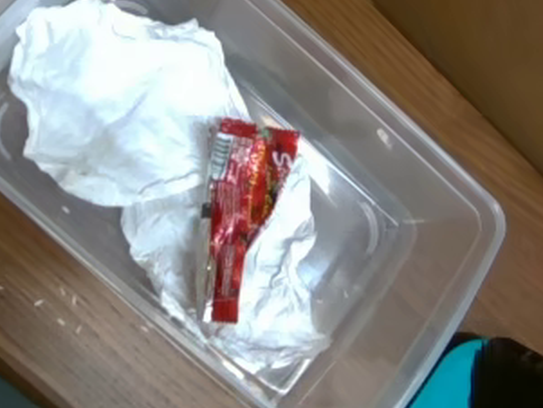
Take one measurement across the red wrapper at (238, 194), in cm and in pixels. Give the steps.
Real size ≈ 12.5 cm
Edge pixels: (202, 304), (261, 128)
Size in the image = √((261 - 202)² + (304 - 128)²) = 186 px
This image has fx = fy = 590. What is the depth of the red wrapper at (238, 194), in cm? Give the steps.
Depth = focal length × real size / size in the image = 590 × 12.5 / 186 = 39.7 cm
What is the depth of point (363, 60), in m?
0.480
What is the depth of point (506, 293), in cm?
47.4
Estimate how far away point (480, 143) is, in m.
0.492
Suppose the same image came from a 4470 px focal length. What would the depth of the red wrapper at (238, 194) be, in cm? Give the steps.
Depth = focal length × real size / size in the image = 4470 × 12.5 / 186 = 300.4 cm
